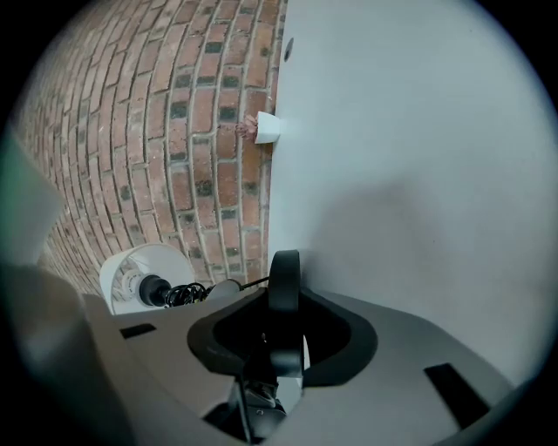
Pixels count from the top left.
Find the distance between point (159, 201) and point (207, 274).
1. 27.0 cm
2. 5.8 cm
3. 58.2 cm
4. 12.5 cm
Answer: 1
Find the distance between point (225, 137) and point (356, 219).
1. 31.7 cm
2. 14.7 cm
Answer: 1
Find the distance between point (339, 139) and point (302, 156).
1. 7.4 cm
2. 4.2 cm
Answer: 1
Would you say point (339, 139) or point (207, 274) is farther from the camera?
1. point (207, 274)
2. point (339, 139)
Answer: 1
Guess how far point (225, 137) is from the lens.
1. 26.1 cm
2. 17.7 cm
3. 8.2 cm
4. 12.0 cm
Answer: 1
Need depth of point (159, 201) from the camera.
1. 6.7 cm
2. 26.5 cm
3. 3.3 cm
4. 13.3 cm
Answer: 2
What's the camera depth reading for point (356, 219)?
1. 10.4 cm
2. 5.5 cm
Answer: 1
From this vantage point, how far off is point (302, 156)?
1. 8.9 cm
2. 24.9 cm
3. 17.7 cm
4. 12.5 cm
Answer: 3
